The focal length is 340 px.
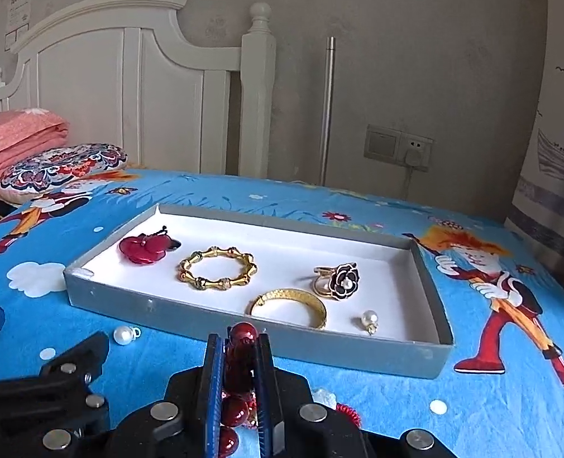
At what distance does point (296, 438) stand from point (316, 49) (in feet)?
3.113

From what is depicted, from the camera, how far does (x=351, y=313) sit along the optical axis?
27.7 cm

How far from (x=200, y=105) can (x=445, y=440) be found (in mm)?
988

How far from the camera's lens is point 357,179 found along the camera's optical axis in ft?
3.049

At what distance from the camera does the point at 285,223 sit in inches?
14.60

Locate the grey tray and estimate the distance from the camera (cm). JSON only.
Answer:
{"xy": [178, 312], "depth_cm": 22.1}

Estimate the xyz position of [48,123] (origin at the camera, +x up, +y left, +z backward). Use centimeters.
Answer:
(43.0, 86.6, -105.2)

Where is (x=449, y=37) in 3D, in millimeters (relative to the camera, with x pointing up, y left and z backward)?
(499, -446, -715)

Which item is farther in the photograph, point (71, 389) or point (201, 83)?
point (201, 83)

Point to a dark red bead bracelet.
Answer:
(234, 409)

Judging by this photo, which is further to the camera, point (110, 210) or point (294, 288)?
point (110, 210)

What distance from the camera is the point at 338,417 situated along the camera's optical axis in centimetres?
6.8

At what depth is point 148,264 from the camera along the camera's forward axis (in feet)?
1.029

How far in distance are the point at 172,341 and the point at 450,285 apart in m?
0.286

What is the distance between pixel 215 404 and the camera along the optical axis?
0.077 m

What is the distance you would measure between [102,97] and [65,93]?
0.785 feet

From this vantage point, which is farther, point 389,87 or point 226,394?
point 389,87

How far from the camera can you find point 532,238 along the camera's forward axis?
1.698 ft

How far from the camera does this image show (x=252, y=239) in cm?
37.5
